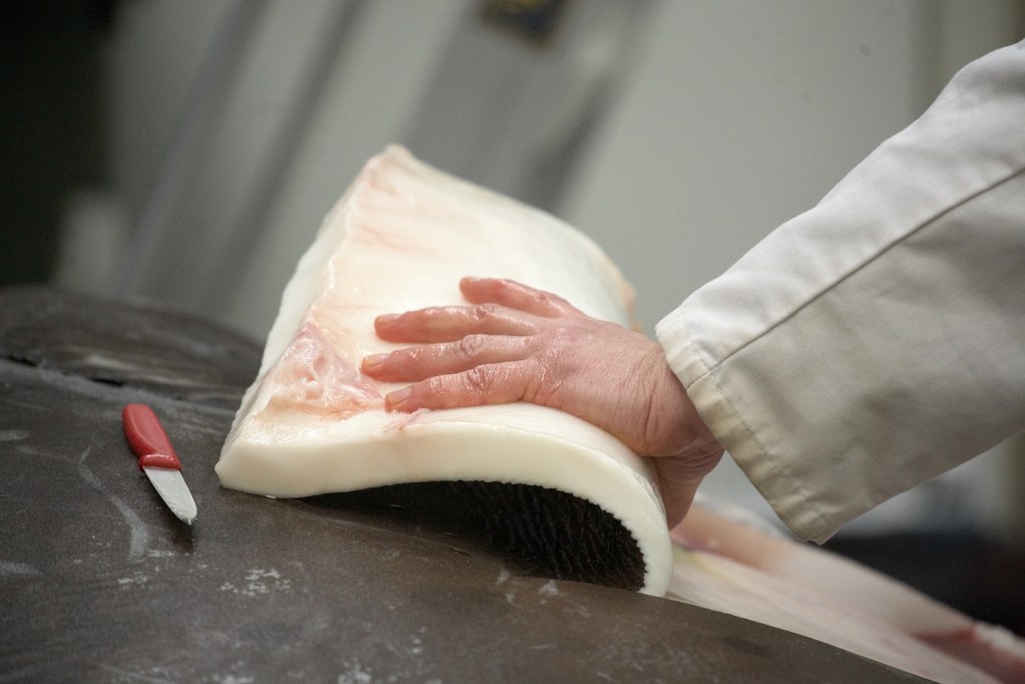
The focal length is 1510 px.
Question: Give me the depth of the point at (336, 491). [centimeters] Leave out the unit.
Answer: 94.9

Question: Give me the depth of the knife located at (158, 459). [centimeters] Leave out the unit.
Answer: 94.7

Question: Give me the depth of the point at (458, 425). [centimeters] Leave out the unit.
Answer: 90.7

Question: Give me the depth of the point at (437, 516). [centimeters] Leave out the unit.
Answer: 97.4

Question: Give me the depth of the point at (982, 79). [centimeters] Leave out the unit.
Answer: 93.7

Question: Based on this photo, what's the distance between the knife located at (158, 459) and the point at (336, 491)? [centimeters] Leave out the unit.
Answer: 11.3

